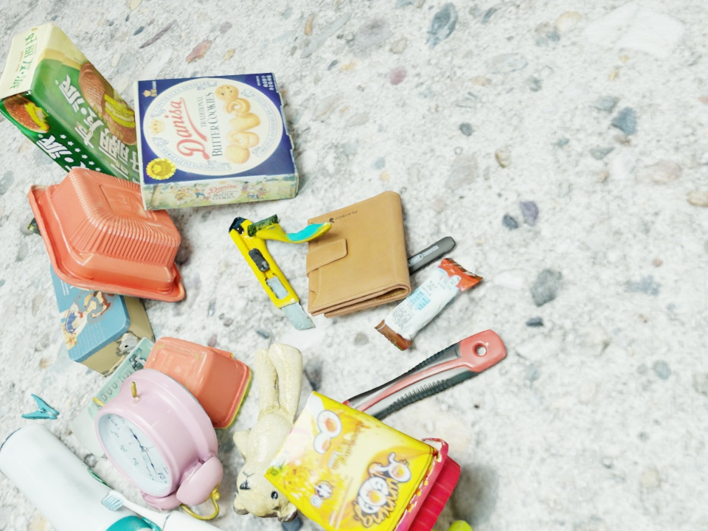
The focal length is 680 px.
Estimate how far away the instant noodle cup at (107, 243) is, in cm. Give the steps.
Opposite edges: (40, 234), (180, 234)
Physical size ~ 16.4 cm
Apparent size = 180 - 40 = 140 px
Depth = focal length * physical size / apparent size = 680 * 16.4 / 140 = 79.7 cm
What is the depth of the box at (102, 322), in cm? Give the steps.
Opposite edges: (51, 270), (154, 339)
Physical size ~ 15.2 cm
Apparent size = sqrt((154 - 51)**2 + (339 - 270)**2) = 124 px
Depth = focal length * physical size / apparent size = 680 * 15.2 / 124 = 83.4 cm
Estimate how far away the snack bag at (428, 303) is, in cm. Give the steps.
Opposite edges: (463, 267), (390, 341)
Physical size ~ 9.9 cm
Apparent size = sqrt((463 - 390)**2 + (341 - 267)**2) = 104 px
Depth = focal length * physical size / apparent size = 680 * 9.9 / 104 = 64.7 cm
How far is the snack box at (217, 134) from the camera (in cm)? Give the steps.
Opposite edges: (138, 143), (293, 144)
Physical size ~ 18.7 cm
Apparent size = sqrt((293 - 138)**2 + (144 - 143)**2) = 155 px
Depth = focal length * physical size / apparent size = 680 * 18.7 / 155 = 82.0 cm
